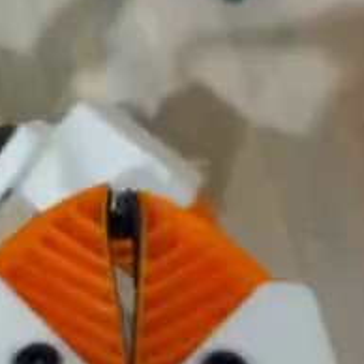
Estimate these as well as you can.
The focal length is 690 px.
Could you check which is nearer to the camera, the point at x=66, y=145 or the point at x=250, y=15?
the point at x=66, y=145
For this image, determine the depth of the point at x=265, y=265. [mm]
410 mm
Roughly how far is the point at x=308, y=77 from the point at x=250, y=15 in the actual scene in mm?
47 mm
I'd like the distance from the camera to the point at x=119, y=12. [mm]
397 mm
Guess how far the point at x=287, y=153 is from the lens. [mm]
394 mm
